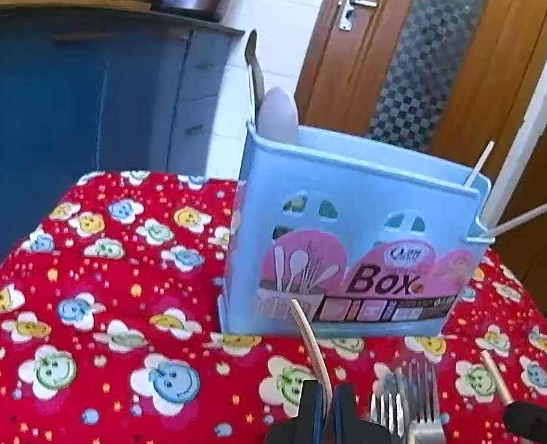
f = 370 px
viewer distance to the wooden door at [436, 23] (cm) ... 114.9
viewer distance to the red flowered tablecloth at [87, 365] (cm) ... 18.7
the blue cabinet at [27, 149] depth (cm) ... 52.2
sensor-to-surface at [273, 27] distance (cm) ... 129.2
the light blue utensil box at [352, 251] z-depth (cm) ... 21.7
